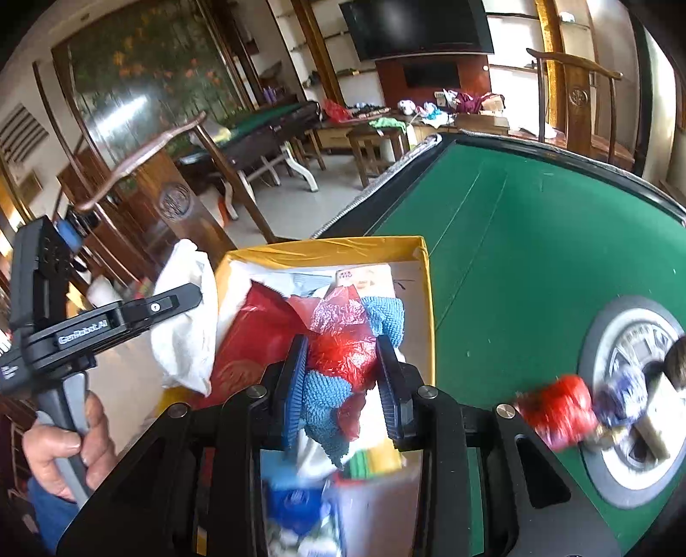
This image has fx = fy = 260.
How far away does point x=302, y=108 sit from the point where this was shot? [metres] Answer: ~1.51 m
What's the straight distance from point x=300, y=66 over to point x=434, y=94? [metres] Answer: ~1.54 m
Find the distance between point x=130, y=407 and the camera. [metres] Answer: ~0.25 m
At what distance from the camera does point x=245, y=170 appear? [metres] Answer: ~1.74 m
Estimate how far point x=253, y=330 lies from point x=130, y=407 in the physical scene. [metres] Answer: ~0.28 m
Which one is farther, camera-wise: point x=412, y=329 or point x=434, y=94? Answer: point x=434, y=94
